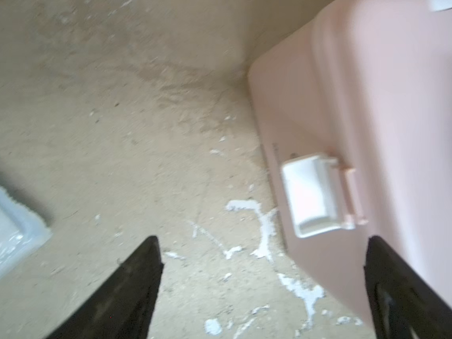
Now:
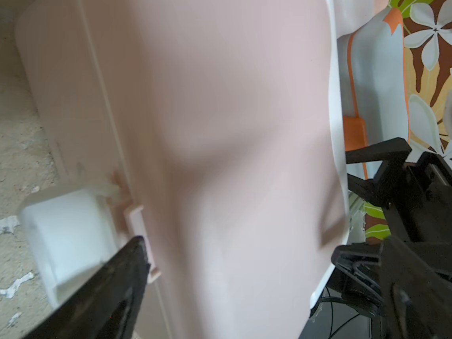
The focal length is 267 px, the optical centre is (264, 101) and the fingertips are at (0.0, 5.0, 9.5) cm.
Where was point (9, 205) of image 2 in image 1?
[238, 191]
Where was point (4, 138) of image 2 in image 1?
[243, 147]
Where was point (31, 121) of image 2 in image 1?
[255, 139]
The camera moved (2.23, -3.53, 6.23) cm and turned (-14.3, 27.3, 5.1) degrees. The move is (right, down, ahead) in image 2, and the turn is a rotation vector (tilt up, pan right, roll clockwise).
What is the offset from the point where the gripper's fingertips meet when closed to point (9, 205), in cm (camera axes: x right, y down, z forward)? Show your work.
Same point in image 1: (238, 191)
Lens distortion: small
With the camera's turn undone = (238, 191) rotated by (14.3, -27.3, -5.1) degrees = (104, 137)
Disparity in x = 104 - 9 = 95 px
Pixels from centre = 104 - 264 = -160 px
Depth = (focal length × move right - pixels from centre × move ahead) / disparity = (267 × 2.23 - (-160) × 6.23) / 95 = (595.41 - (-996.8)) / 95 = 1592.21 / 95 = 16.8 cm
Right of the camera ≈ -16.1 cm
Down from the camera ≈ 6.1 cm
From the fingertips = (right, down, depth) - fingertips = (-16.1, 6.1, 16.8) - (0.0, 5.0, 9.5) = (-16.1, 1.1, 7.3) cm
If I closed now, would that point be between the fingertips? no
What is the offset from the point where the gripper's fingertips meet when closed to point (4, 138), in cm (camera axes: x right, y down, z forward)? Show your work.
Same point in image 1: (243, 147)
Lens distortion: small
With the camera's turn undone = (243, 147) rotated by (14.3, -27.3, -5.1) degrees = (101, 89)
Disparity in x = 101 - 4 = 97 px
Pixels from centre = 101 - 264 = -163 px
Depth = (focal length × move right - pixels from centre × move ahead) / disparity = (267 × 2.23 - (-163) × 6.23) / 97 = (595.41 - (-1015.49)) / 97 = 1610.9 / 97 = 16.6 cm
Right of the camera = (x - centre x) × depth / focal length = (4 - 264) × 16.6 / 267 = -16.2 cm
Down from the camera = (y - centre y) × depth / focal length = (138 - 101) × 16.6 / 267 = 2.3 cm
From the fingertips = (right, down, depth) - fingertips = (-16.2, 2.3, 16.6) - (0.0, 5.0, 9.5) = (-16.2, -2.7, 7.1) cm
If I closed now, would that point be between the fingertips? no
